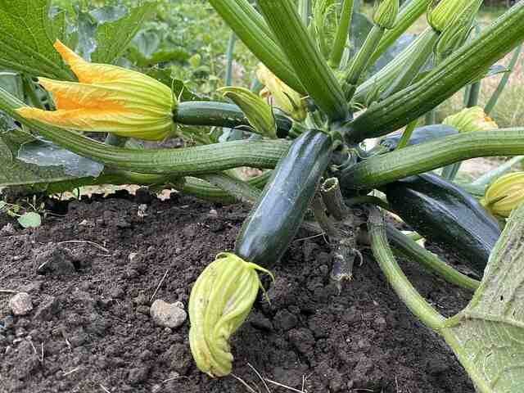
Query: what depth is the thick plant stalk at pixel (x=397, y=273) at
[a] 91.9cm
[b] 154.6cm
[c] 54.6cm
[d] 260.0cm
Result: [a] 91.9cm
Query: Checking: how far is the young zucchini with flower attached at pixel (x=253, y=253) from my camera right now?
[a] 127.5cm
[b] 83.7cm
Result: [b] 83.7cm
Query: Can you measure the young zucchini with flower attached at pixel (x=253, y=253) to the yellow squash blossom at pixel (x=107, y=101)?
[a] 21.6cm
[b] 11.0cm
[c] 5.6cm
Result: [a] 21.6cm
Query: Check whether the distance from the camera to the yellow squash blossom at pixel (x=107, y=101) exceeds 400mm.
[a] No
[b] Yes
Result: [b] Yes
